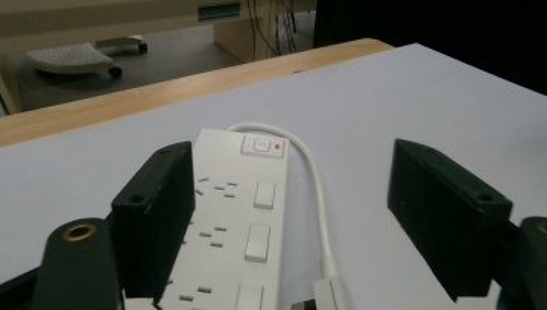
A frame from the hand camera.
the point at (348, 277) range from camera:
23.5 cm
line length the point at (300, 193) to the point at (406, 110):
21.1 cm
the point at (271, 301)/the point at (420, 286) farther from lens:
the point at (420, 286)
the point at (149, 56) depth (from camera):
184.9 cm
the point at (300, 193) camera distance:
29.3 cm
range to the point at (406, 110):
42.0 cm
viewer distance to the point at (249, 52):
171.2 cm
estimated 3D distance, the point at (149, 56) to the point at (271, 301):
191.8 cm
